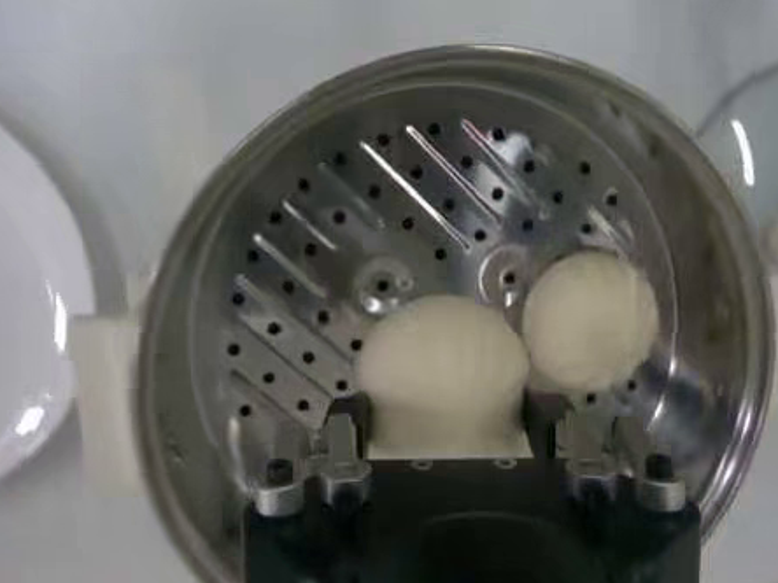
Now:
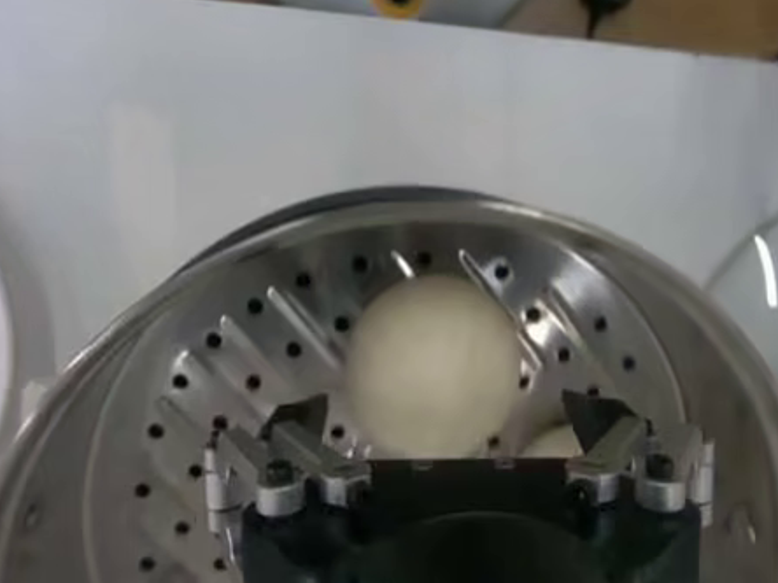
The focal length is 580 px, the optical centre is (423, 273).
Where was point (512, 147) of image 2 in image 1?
hidden
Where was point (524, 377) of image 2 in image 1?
[526, 221]
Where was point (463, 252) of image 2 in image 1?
[462, 119]
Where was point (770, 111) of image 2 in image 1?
out of view
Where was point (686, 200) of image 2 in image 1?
[652, 82]
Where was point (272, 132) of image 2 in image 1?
[285, 69]
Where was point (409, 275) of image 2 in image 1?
[425, 144]
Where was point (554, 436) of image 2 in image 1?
[561, 265]
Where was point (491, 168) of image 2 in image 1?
hidden
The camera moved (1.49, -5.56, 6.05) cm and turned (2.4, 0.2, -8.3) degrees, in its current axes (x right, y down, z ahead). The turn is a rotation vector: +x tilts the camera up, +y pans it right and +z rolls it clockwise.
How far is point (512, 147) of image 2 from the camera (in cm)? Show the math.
Match in image 1: hidden, so can't triangulate
Estimated depth ≈ 39.9 cm
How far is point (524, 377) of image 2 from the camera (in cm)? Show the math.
Match in image 1: (526, 221)
Lens distortion: small
Without the rotation = (526, 221) rotated by (-2.4, -0.2, 8.3) degrees = (528, 261)
Disparity in y = 261 - 377 = -116 px
Pixels from centre = 261 - 273 = -12 px
Depth = (focal length · move down - pixels from centre · move ahead) / disparity = (580 · (-5.56) - (-12) · 6.05) / (-116) = (-3224.8 - (-72.6)) / (-116) = -3152.2 / (-116) = 27.2 cm
